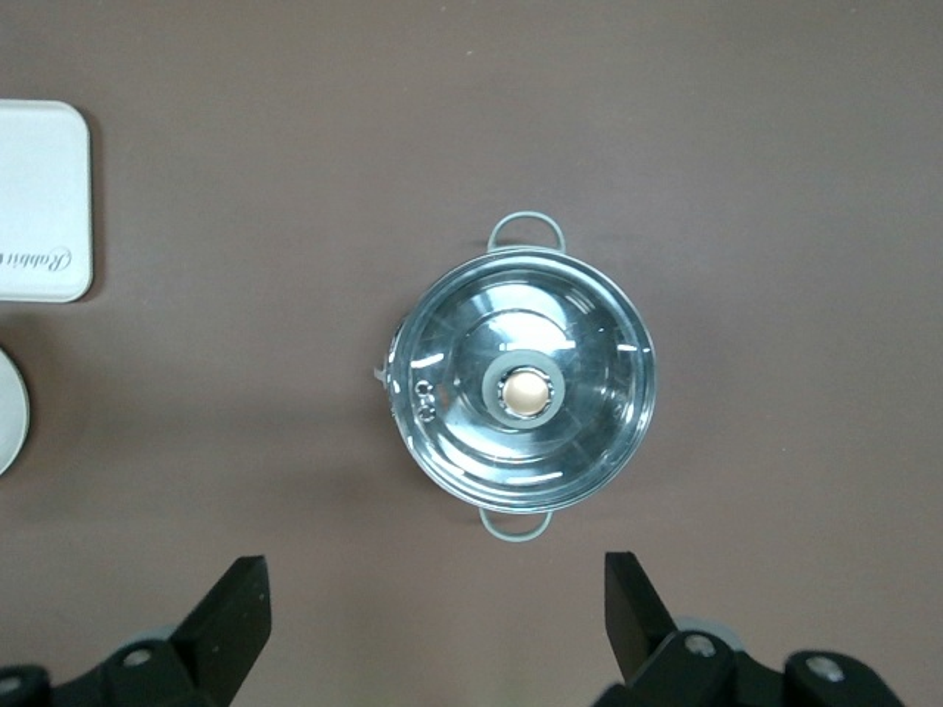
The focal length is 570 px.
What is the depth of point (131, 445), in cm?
66.7
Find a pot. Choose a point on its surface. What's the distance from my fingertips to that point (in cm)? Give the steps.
Where the fingertips would meet: pixel (437, 563), depth ≈ 16.4 cm
Pot: pixel (519, 371), depth ≈ 47.8 cm
Ahead = object depth - fingertip depth = 47.8 - 16.4 = 31.4 cm
Right of the fingertips ≈ 4.8 cm
Down from the fingertips ≈ -4.6 cm
Straight-line distance = sqrt(ahead^2 + right^2 + down^2) = sqrt(31.4^2 + 4.8^2 + (-4.6)^2) = 32.1 cm
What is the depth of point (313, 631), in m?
0.684
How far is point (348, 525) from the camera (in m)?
0.671
